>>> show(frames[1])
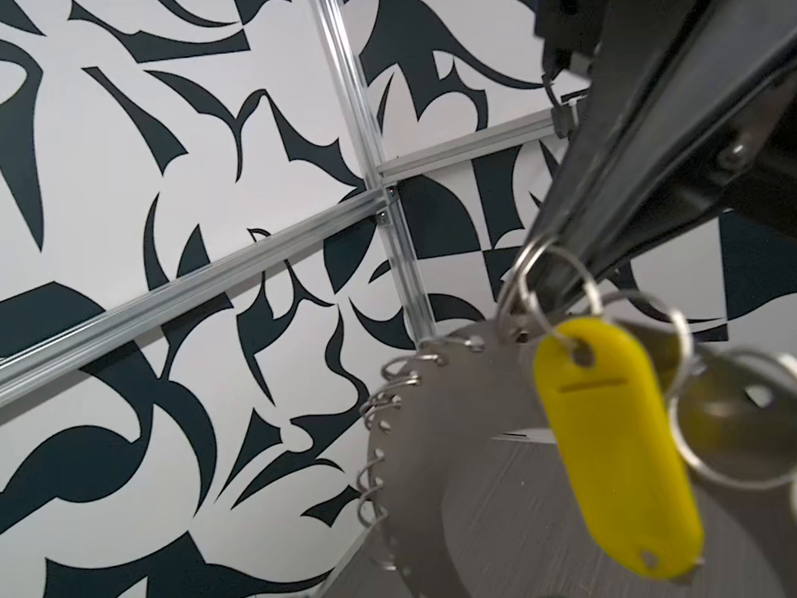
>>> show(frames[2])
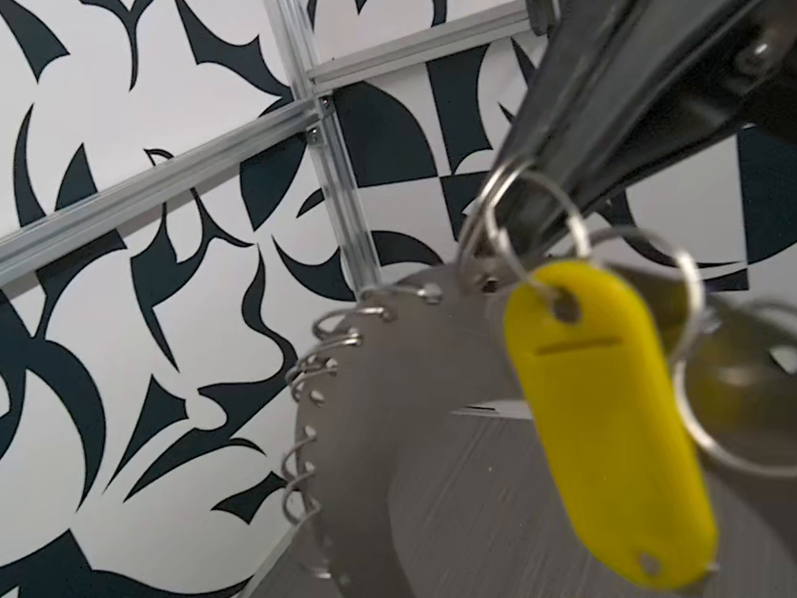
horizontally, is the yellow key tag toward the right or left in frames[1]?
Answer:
right
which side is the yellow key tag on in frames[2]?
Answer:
right
